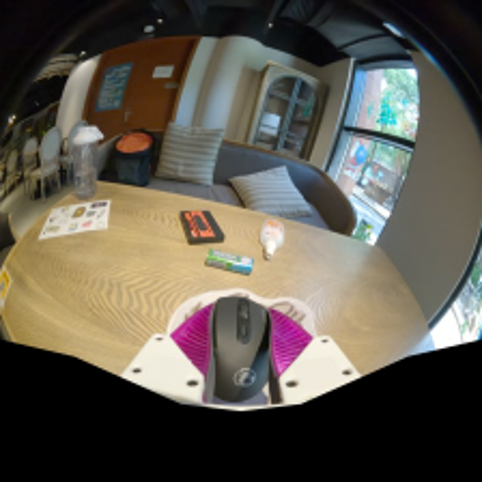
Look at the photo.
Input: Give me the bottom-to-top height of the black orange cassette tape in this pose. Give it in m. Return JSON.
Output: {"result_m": 0.018}
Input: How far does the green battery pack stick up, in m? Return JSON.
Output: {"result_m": 0.022}
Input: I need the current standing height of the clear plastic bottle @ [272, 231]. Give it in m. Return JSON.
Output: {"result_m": 0.025}
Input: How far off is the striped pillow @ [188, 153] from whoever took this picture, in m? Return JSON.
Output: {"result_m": 1.177}
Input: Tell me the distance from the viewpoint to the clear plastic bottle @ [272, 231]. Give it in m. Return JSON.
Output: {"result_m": 0.461}
